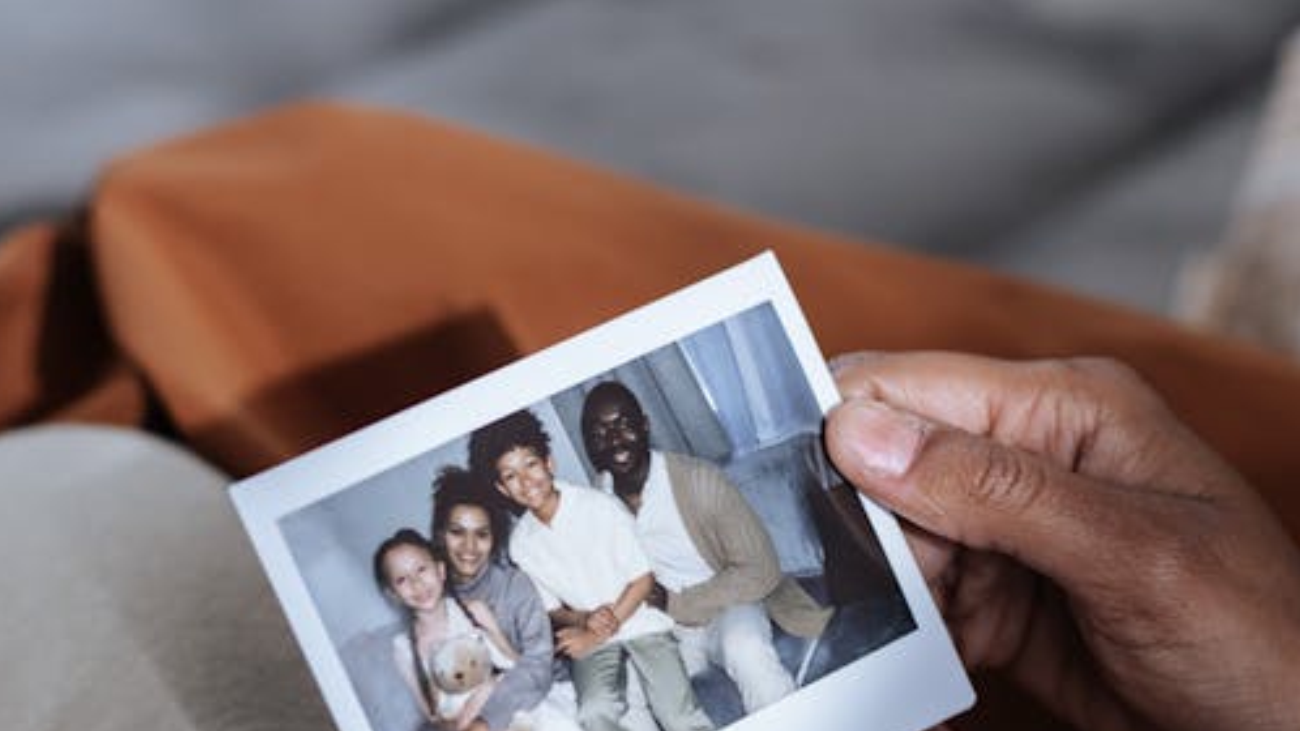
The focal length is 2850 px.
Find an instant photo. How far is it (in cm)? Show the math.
Location: (604, 599)
Edges: (327, 703), (870, 505)
Size in pixels = sqrt((870 - 327)**2 + (703 - 505)**2) = 578 px
Real size ~ 10.0 cm
Distance from the camera = focal length * real size / size in pixels = 2850 * 10.0 / 578 = 49.3 cm
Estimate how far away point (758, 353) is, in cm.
49.8
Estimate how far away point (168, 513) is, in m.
0.569
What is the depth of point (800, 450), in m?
0.499
